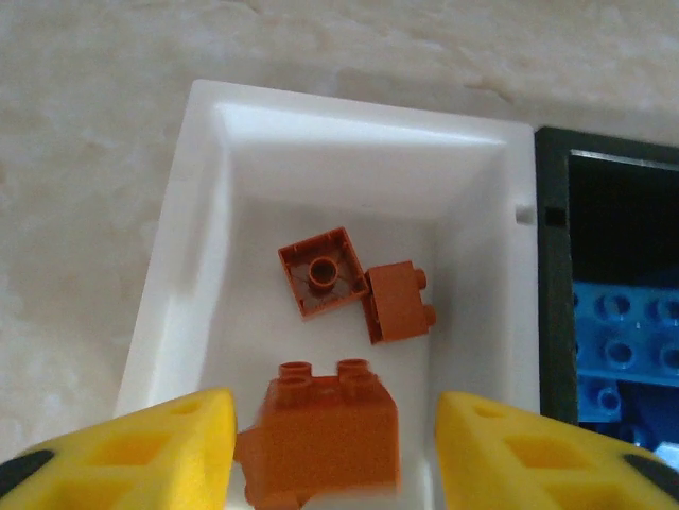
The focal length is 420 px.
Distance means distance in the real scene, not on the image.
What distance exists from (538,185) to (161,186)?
17.3 cm

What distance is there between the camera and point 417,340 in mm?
201

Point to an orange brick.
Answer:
[323,429]

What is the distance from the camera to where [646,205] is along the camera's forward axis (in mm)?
169

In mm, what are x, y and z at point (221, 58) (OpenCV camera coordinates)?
(-63, -113, 234)

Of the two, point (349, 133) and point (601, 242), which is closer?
point (349, 133)

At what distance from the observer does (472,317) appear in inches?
6.17

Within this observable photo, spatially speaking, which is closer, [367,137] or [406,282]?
[367,137]

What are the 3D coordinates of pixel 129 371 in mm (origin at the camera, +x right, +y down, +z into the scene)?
(-58, 32, 118)

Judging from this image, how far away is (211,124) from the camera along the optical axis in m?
0.140

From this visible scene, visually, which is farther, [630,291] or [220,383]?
[220,383]

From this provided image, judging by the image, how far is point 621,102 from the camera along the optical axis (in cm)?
24.7

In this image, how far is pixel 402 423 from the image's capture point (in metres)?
0.191

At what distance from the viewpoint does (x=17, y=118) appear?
8.53 inches

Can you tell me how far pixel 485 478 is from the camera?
66mm

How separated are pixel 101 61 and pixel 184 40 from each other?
46 millimetres

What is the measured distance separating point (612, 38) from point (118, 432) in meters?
0.328

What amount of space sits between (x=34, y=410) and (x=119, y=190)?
10.8cm
